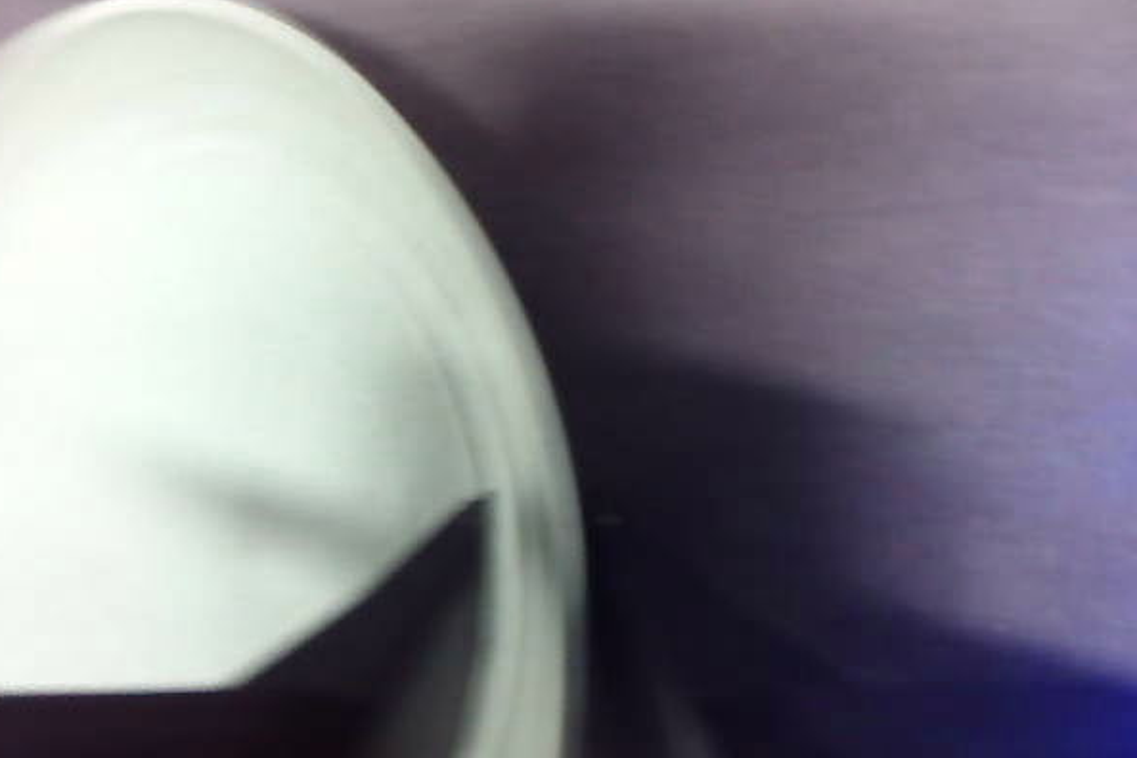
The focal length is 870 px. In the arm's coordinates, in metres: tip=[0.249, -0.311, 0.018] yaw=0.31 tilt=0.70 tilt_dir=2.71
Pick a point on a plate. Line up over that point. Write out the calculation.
Plate: at (201, 309)
Where the gripper would land: (538, 521)
Gap right in the picture ≈ -0.075 m
Gap up in the picture ≈ 0.039 m
Picture right, in the arm's axes = (cos(yaw), sin(yaw)) = (cos(0.31), sin(0.31)) = (0.952, 0.305)
Picture up, in the arm's axes = (-sin(yaw), cos(yaw)) = (-0.305, 0.952)
Move = gap right × picture right + gap up × picture up = -0.075 × (0.952, 0.305) + 0.039 × (-0.305, 0.952) = (-0.083, 0.014) m
New position = tip + move = (0.249, -0.311) + (-0.083, 0.014) = (0.166, -0.297) m
Distance to move = √((-0.083)² + 0.014²) = 0.084 m
Already lined up (within 0.02 m)? 0.084 ≥ 0.02, so no
